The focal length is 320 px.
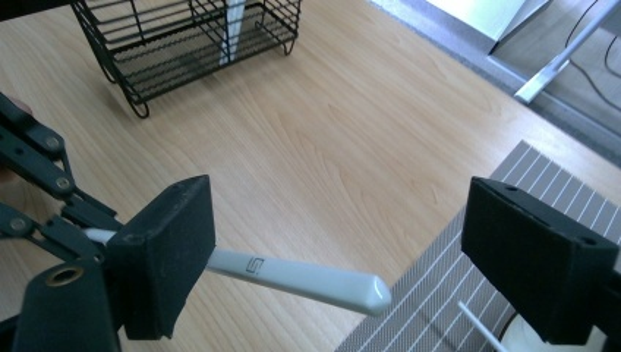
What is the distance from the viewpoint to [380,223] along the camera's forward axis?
0.29m

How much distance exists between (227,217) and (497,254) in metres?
0.23

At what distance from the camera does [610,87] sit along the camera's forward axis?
151.8cm

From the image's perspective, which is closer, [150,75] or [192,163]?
[192,163]

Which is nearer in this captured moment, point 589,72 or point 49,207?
point 49,207

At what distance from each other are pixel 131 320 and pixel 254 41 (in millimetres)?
393

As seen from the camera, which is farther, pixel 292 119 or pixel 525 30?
pixel 525 30

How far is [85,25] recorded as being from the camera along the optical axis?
277 mm

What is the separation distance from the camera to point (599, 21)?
4.223 feet

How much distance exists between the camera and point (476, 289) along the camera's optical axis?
265 mm

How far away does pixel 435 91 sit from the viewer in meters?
0.40

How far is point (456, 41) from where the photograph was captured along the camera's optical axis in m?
1.59

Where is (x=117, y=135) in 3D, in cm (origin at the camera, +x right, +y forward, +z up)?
(-18.5, 30.5, 3.8)

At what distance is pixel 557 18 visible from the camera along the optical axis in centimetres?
180.2

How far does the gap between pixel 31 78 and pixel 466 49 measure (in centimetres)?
172.0

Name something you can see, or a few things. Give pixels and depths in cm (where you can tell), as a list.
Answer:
- striped placemat (440, 270): 27.0 cm
- black wire basket (182, 44)

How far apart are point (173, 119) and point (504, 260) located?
31.8 centimetres

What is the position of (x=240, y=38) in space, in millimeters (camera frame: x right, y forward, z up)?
(-87, 402, 173)
